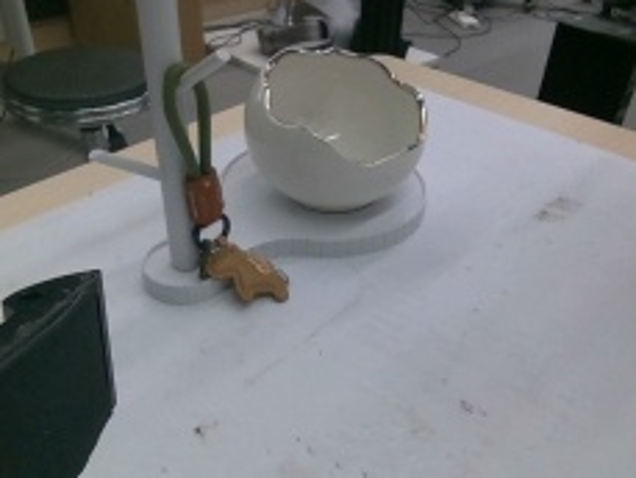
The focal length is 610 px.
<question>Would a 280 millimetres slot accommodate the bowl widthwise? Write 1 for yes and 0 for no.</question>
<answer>1</answer>
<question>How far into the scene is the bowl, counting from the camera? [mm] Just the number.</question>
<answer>491</answer>
